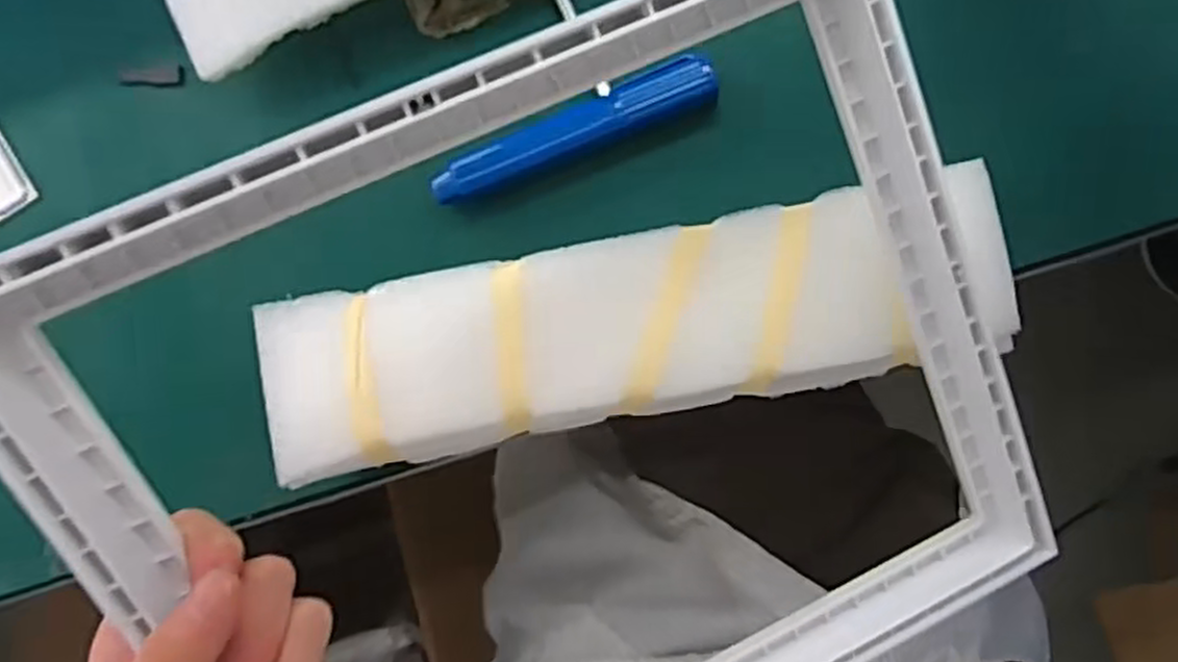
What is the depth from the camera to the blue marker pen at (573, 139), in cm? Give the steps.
Edges: (432, 191), (715, 74)
Physical size across the line of sight ≈ 14.8 cm
Size in pixels = √((715 - 432)² + (191 - 74)²) = 306 px
Focal length ≈ 800 px
Distance from the camera = focal length × physical size / size in pixels = 800 × 14.8 / 306 = 38.7 cm
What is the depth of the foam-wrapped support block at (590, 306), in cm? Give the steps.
Edges: (267, 402), (1009, 253)
Physical size across the line of sight ≈ 33.3 cm
Size in pixels = √((1009 - 267)² + (402 - 253)²) = 757 px
Distance from the camera = focal length × physical size / size in pixels = 800 × 33.3 / 757 = 35.2 cm
